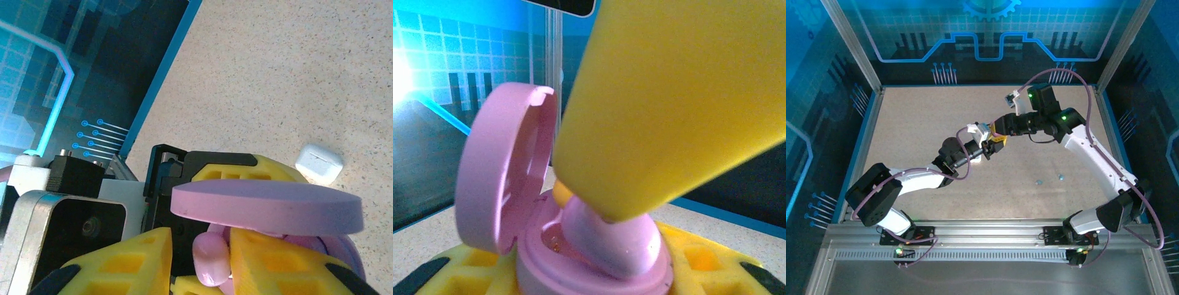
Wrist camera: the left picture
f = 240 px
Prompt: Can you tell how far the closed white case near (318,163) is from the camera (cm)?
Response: 33.0

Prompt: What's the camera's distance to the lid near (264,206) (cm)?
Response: 5.9

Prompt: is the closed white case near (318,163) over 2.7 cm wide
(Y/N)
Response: Y

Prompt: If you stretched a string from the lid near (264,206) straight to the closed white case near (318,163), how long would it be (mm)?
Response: 311

